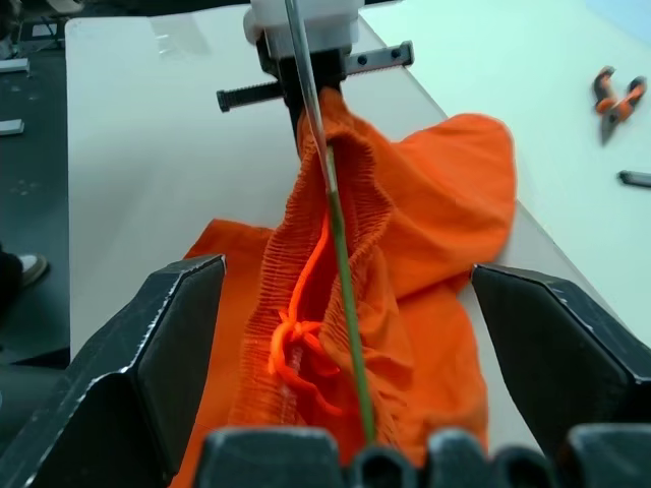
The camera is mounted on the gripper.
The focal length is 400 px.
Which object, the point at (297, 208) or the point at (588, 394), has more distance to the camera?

point at (297, 208)

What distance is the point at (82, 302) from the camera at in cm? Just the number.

27.7

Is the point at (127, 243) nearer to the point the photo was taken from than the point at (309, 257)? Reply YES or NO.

NO

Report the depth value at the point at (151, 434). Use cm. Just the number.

6.2

